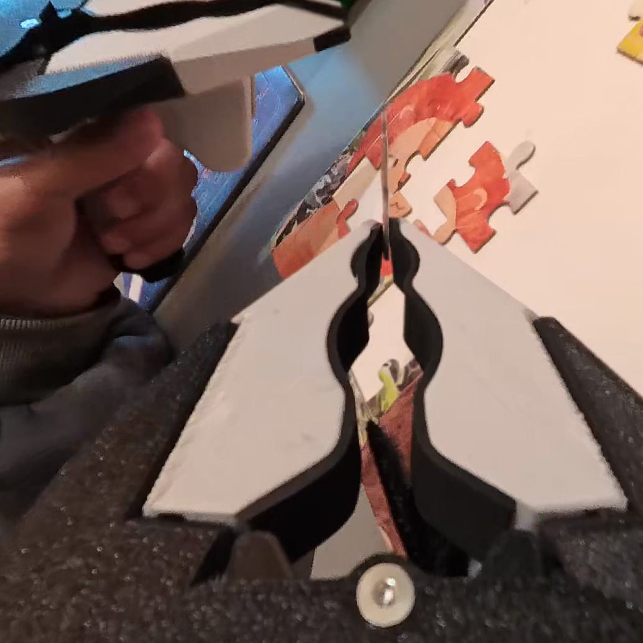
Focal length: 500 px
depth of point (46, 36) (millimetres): 193
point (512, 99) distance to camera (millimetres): 178
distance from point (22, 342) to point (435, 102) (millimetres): 221
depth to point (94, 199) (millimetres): 228
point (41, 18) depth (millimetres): 194
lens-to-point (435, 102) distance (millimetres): 207
